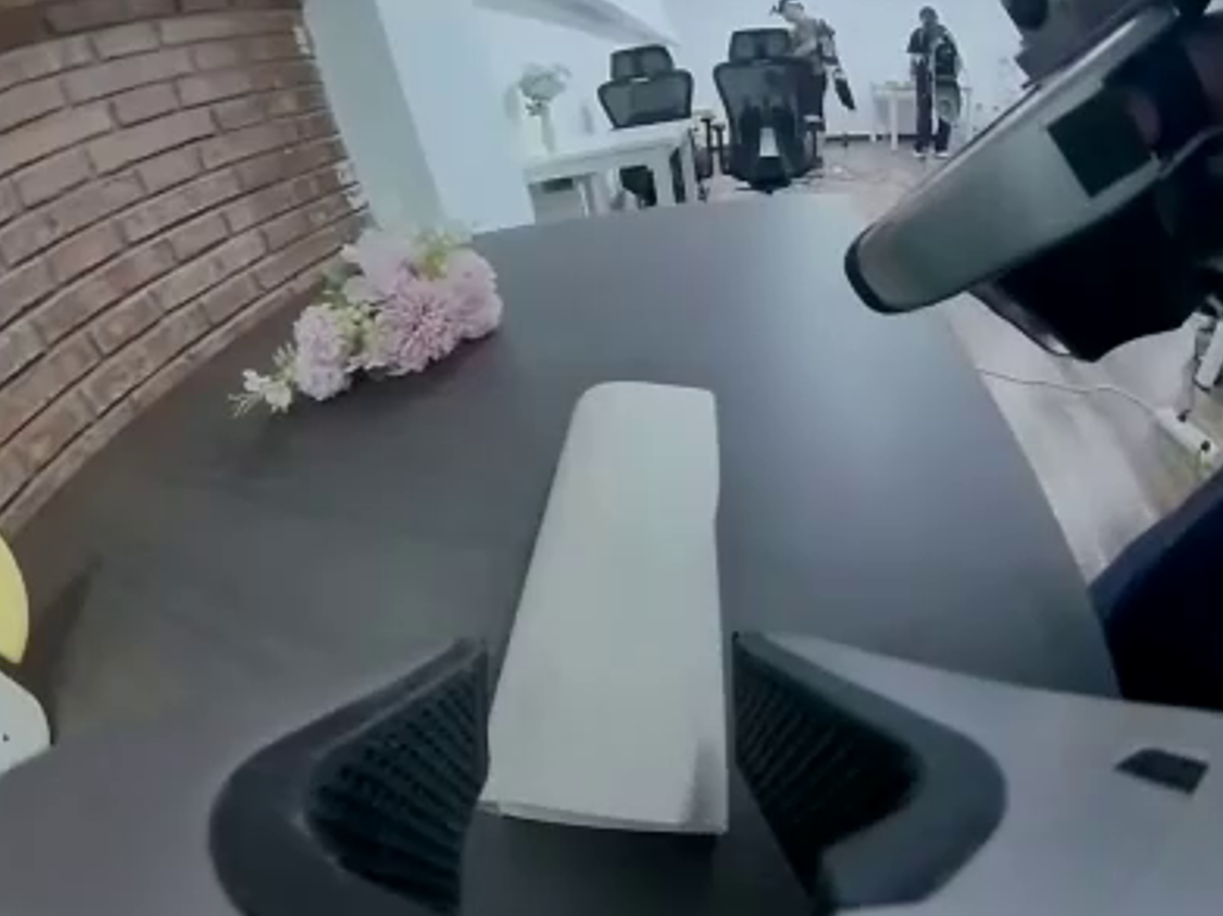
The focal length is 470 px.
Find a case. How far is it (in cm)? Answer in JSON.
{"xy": [627, 554], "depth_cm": 13.9}
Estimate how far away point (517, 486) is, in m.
0.22
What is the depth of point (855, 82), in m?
3.80
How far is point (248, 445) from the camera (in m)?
0.30
